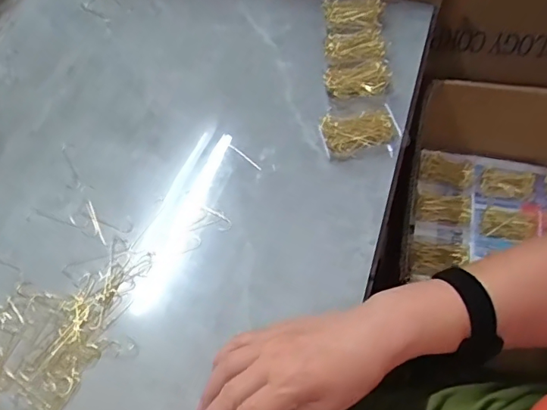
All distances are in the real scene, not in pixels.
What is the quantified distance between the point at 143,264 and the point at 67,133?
0.656 feet

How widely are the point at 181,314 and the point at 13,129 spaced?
0.314m

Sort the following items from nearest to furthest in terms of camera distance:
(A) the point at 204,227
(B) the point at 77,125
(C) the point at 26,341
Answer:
(C) the point at 26,341
(A) the point at 204,227
(B) the point at 77,125

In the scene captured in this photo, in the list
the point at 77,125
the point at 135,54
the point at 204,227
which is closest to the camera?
the point at 204,227

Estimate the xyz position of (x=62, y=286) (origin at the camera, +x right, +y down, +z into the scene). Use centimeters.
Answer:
(-18.8, 7.3, 43.9)

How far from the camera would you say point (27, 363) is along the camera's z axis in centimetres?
39.9

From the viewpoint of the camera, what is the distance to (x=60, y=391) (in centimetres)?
38.5

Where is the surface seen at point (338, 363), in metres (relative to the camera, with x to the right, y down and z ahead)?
(0.045, 0.109, 0.339)

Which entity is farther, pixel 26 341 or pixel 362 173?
pixel 362 173

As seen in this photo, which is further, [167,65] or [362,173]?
[167,65]

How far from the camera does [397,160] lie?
0.495 metres

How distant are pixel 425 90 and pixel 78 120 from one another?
0.441 m

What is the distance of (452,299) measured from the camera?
1.224 feet

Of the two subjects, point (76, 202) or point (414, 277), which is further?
point (414, 277)

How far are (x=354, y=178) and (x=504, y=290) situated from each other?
0.577 ft

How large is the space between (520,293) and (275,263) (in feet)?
0.664

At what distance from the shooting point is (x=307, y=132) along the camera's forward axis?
1.755 ft

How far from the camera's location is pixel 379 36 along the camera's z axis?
611 millimetres

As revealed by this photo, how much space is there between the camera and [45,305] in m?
0.428

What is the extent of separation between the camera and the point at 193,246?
463mm

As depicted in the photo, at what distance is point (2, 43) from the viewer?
25.97 inches

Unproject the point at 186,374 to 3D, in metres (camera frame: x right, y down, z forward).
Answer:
(-0.068, 0.134, 0.388)

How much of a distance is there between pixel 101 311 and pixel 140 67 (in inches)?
12.62
